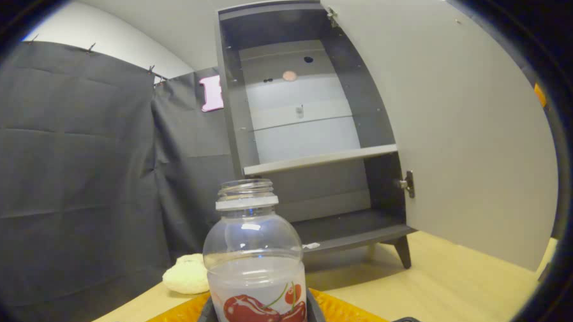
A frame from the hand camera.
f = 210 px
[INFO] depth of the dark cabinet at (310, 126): 493 millimetres
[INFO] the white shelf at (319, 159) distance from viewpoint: 271 millimetres
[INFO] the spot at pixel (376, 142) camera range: 362 millimetres
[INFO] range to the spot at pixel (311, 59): 539 millimetres
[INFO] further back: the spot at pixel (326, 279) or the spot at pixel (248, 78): the spot at pixel (248, 78)
